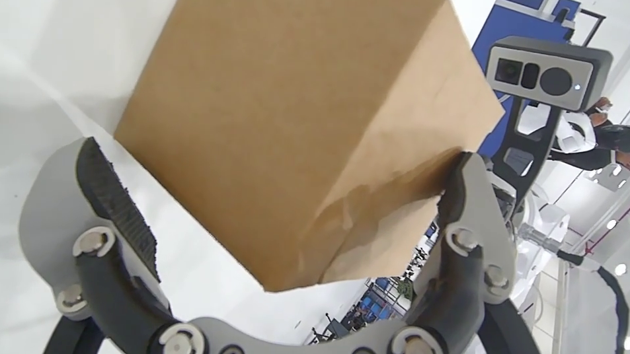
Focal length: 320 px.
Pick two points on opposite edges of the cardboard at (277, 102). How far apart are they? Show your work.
Physical size ~ 10.9 cm
Edge pixels: (156, 42), (441, 183)
Size in the image = sqrt((441 - 156)**2 + (183 - 42)**2) = 318 px
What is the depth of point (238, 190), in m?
0.085
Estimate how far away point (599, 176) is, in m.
5.499
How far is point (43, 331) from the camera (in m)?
0.133
